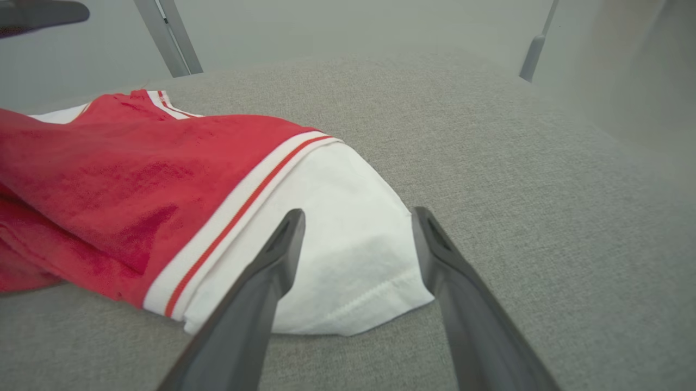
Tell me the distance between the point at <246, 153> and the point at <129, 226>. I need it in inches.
2.8 in.
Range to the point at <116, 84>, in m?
0.626 m.
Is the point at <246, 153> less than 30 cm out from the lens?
Yes.
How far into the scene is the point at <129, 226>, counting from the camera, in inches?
5.1 in.
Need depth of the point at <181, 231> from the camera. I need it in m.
0.134 m.
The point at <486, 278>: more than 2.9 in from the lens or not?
Yes.
